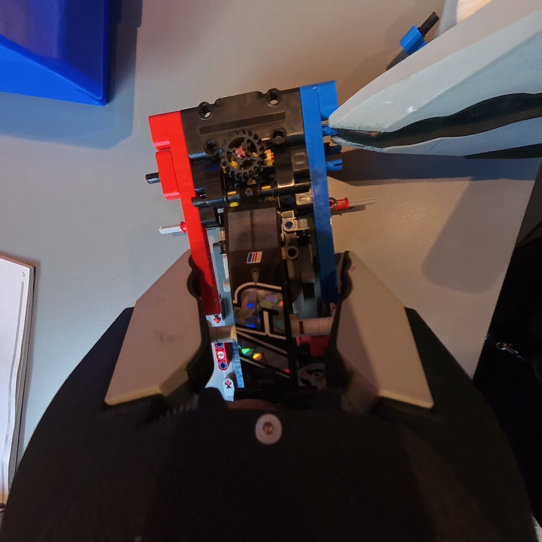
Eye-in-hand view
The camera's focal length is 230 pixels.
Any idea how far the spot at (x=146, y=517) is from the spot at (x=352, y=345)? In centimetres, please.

~6.1 cm

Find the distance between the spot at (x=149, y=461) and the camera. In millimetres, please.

45 mm, roughly.

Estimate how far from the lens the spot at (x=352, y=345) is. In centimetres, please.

Estimated at 7.3 cm.

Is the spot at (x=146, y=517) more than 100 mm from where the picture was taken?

No

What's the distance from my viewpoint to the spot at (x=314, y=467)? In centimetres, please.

Approximately 4.4 cm.

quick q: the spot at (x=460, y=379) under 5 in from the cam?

Yes

